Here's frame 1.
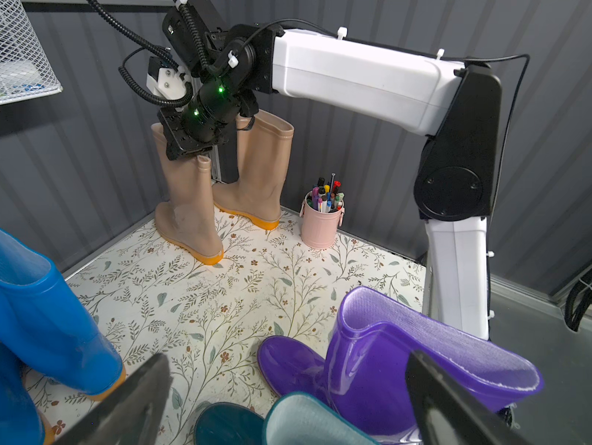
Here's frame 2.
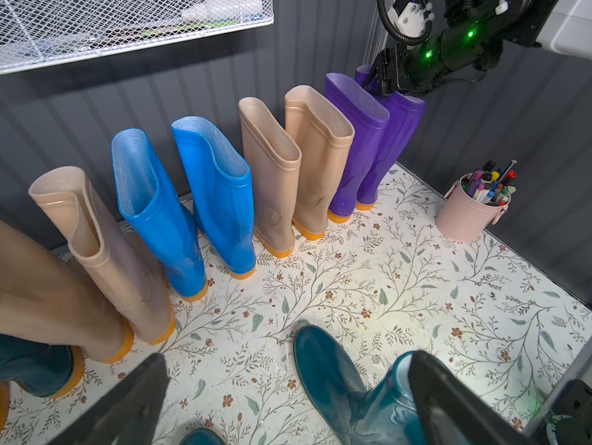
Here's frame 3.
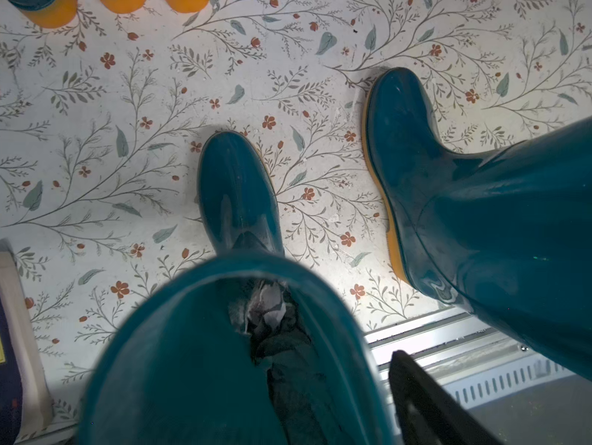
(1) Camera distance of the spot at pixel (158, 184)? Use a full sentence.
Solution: The estimated depth of the spot at pixel (158, 184) from the camera is 28.6 cm.
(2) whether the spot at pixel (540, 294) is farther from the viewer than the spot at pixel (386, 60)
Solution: No.
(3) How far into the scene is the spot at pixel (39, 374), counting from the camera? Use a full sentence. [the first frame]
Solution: The camera sees the spot at pixel (39, 374) at a depth of 38.9 cm.
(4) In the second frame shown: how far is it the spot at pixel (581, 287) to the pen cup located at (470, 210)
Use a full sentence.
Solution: Going straight from the spot at pixel (581, 287) to the pen cup located at (470, 210) covers 29.9 cm.
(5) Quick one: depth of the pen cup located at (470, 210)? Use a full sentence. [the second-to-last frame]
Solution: Seen from the camera, the pen cup located at (470, 210) lies at a depth of 53.1 cm.
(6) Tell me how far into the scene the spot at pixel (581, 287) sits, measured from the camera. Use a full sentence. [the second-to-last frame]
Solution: The spot at pixel (581, 287) sits 56.1 cm from the camera.
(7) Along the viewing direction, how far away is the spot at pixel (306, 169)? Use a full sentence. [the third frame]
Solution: From the lens, the spot at pixel (306, 169) is about 31.1 cm away.
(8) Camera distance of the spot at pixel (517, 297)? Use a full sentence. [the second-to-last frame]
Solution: The camera is separated from the spot at pixel (517, 297) by 51.4 cm.
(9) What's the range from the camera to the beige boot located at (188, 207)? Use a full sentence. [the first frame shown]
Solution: The depth at the beige boot located at (188, 207) is 47.7 cm.
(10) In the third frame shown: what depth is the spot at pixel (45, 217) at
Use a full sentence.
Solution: Seen from the camera, the spot at pixel (45, 217) lies at a depth of 26.8 cm.
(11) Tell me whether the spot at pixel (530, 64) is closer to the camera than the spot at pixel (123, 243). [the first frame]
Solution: Yes.
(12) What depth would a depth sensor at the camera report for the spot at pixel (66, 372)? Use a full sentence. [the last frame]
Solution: From where the picture was taken, the spot at pixel (66, 372) is about 27.2 cm away.
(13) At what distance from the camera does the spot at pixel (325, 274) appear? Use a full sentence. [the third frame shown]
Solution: The range from the camera to the spot at pixel (325, 274) is 31.4 cm.
